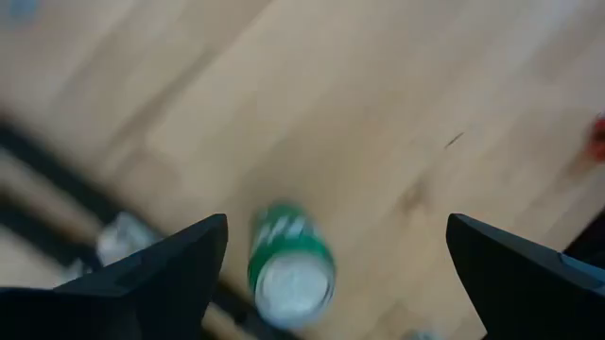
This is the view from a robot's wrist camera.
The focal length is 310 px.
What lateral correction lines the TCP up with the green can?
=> 20 mm to the left
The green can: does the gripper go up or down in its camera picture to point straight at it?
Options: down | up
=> down
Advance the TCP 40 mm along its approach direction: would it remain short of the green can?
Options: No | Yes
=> Yes
